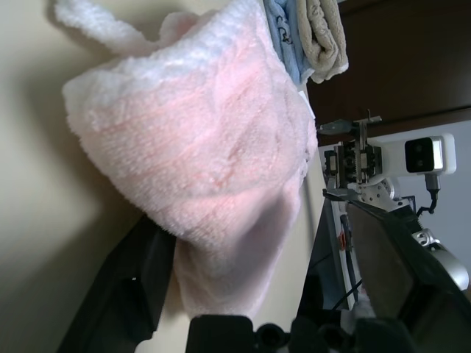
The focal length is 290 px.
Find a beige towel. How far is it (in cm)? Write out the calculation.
Pixel: (321, 29)
Edge pixels: (301, 43), (344, 33)
Apparent size = √((344 - 301)² + (43 - 33)²) = 44 px
Actual size ≈ 6.3 cm
Depth = focal length × actual size / apparent size = 290 × 6.3 / 44 = 41.5 cm
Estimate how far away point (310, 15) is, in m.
0.41
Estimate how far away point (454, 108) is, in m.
2.04
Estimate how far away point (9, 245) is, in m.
0.07
